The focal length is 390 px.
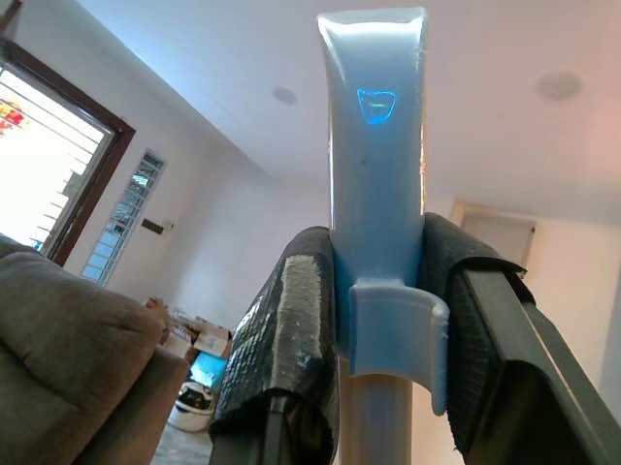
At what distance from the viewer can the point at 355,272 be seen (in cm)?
8.3

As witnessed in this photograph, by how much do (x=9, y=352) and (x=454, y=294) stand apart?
43.08 inches

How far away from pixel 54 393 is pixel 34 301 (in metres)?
0.213

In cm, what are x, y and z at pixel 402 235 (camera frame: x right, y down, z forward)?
(1.9, 0.2, 8.2)

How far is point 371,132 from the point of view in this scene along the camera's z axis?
8.4 cm

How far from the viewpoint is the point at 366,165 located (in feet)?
0.275

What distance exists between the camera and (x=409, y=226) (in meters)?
0.082

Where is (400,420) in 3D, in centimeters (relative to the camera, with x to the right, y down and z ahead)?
(2.0, 4.2, 8.6)

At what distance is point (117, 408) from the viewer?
86.0 cm

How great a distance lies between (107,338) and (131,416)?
0.183 metres

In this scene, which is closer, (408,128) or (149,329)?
(408,128)

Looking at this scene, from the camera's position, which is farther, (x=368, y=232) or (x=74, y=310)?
(x=74, y=310)

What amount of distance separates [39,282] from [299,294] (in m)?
1.074

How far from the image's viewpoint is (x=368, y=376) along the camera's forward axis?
8.2 cm

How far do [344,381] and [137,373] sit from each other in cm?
92.7

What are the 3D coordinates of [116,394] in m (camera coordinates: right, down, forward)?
(-0.422, 0.363, 0.849)

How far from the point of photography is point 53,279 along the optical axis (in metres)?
0.931

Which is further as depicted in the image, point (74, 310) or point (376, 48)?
point (74, 310)

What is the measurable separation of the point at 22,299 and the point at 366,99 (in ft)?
3.541

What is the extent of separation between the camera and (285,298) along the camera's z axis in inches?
2.54

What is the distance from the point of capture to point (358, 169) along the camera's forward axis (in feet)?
0.277
